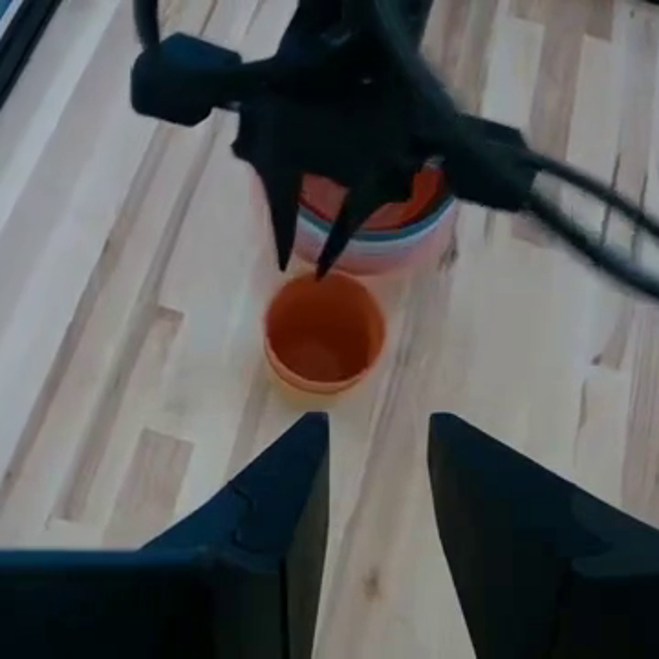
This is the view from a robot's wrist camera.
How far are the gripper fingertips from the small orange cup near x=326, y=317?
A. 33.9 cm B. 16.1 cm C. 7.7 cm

A

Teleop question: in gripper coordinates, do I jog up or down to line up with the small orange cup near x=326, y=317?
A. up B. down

B

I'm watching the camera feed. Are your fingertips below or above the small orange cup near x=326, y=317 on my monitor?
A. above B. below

B

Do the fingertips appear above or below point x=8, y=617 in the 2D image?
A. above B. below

A

